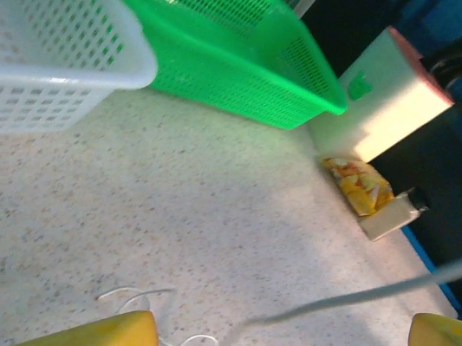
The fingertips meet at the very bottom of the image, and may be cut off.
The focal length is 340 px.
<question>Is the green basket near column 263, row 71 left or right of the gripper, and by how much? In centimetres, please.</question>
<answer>2.3 centimetres to the left</answer>
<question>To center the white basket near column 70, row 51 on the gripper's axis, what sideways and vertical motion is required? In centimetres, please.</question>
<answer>18.9 centimetres to the left, 6.2 centimetres up</answer>
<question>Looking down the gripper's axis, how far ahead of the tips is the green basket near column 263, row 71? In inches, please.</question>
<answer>13.1 inches</answer>
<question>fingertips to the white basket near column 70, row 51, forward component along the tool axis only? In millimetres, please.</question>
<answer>254 millimetres</answer>
